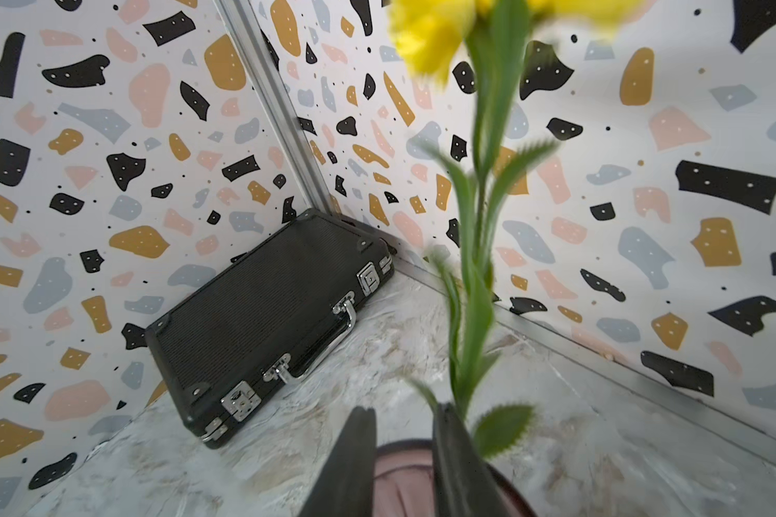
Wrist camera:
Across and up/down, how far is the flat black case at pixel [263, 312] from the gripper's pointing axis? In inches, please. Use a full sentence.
To line the gripper up with the flat black case at pixel [263, 312] in its own frame, it should move 7.3 inches left and 8.2 inches down.
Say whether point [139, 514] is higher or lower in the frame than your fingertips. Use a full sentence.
In the frame, point [139, 514] appears lower than the fingertips.
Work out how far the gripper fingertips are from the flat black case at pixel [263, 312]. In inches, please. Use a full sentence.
From the fingertips, the distance to the flat black case at pixel [263, 312] comes to 15.9 inches.
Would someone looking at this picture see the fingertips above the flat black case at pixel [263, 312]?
No.
